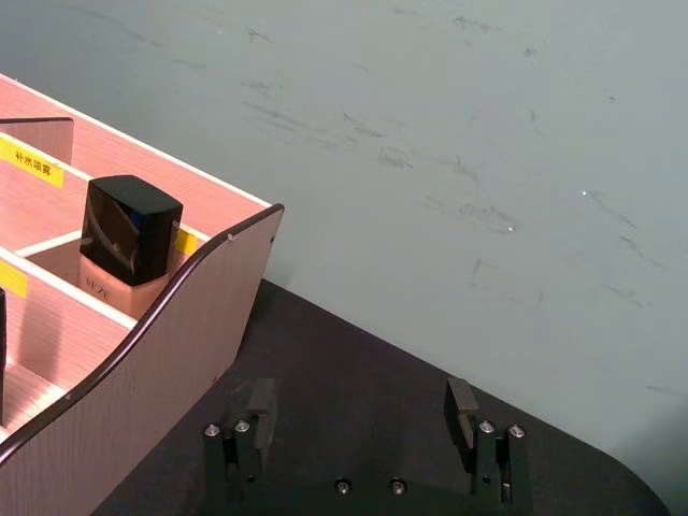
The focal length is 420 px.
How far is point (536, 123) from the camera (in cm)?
33.1
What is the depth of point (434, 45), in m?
0.335
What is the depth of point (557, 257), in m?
0.361
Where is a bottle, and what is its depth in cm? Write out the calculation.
Location: (132, 219)
Edge pixels: (82, 236), (171, 254)
Apparent size = sqrt((171 - 82)**2 + (254 - 236)**2) = 91 px
Real size ~ 4.1 cm
Distance from the camera = focal length * real size / apparent size = 420 * 4.1 / 91 = 18.9 cm
